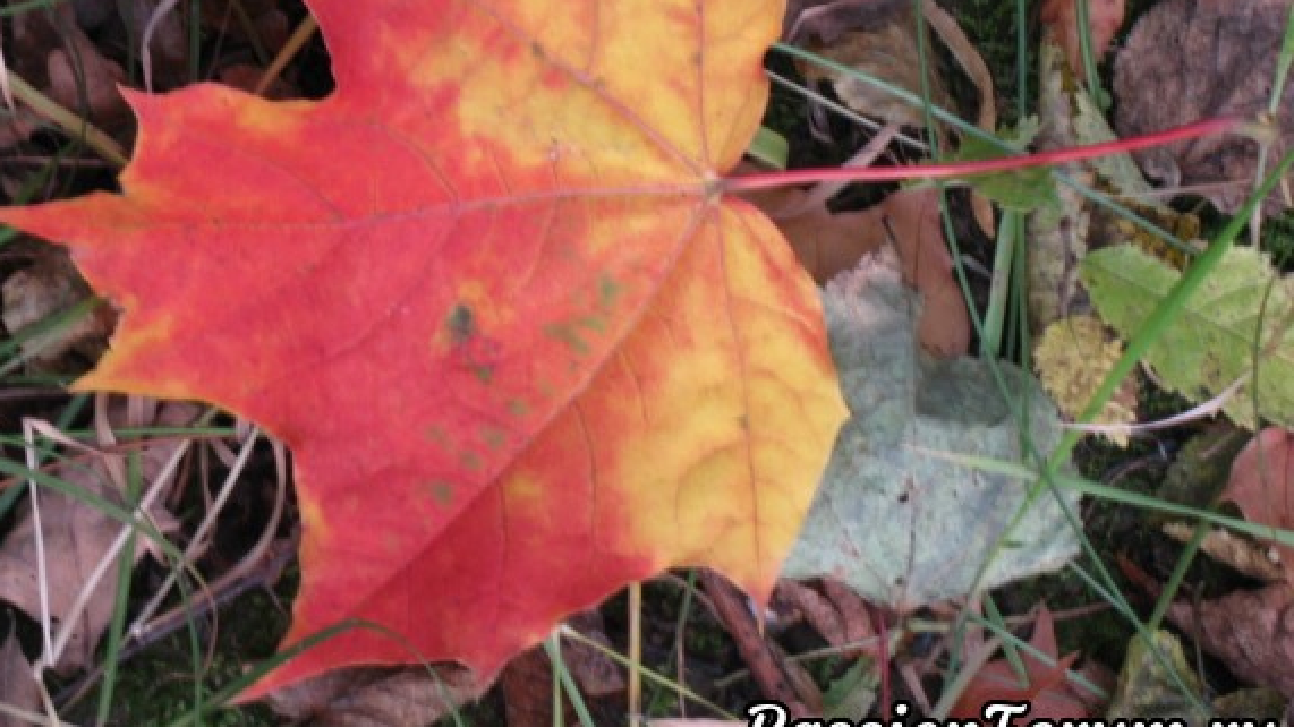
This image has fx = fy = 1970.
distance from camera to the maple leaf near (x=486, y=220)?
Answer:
25.9 centimetres
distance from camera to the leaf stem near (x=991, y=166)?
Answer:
27.4 centimetres
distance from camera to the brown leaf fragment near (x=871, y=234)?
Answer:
30.2 centimetres
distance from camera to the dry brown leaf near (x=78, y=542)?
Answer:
29.3 centimetres
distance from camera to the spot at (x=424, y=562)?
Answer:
25.8 centimetres
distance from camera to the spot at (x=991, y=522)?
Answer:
30.2 centimetres
